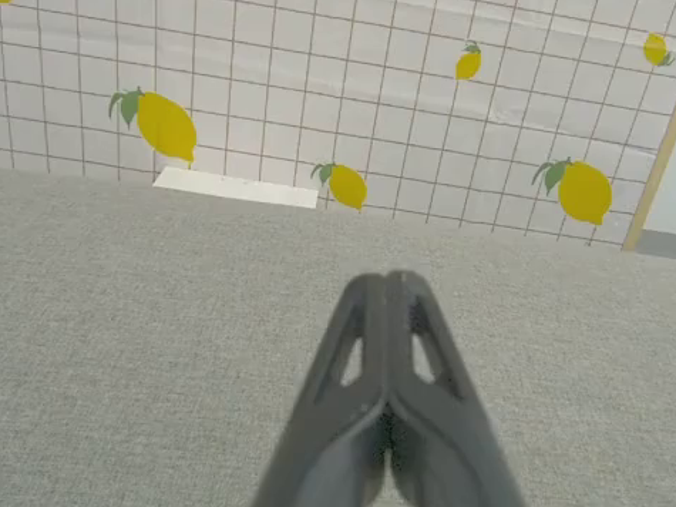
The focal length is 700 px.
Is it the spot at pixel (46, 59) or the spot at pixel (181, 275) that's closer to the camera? the spot at pixel (181, 275)
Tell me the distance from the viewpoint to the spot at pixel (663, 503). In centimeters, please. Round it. 27 cm
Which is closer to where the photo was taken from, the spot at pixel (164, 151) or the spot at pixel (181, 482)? the spot at pixel (181, 482)
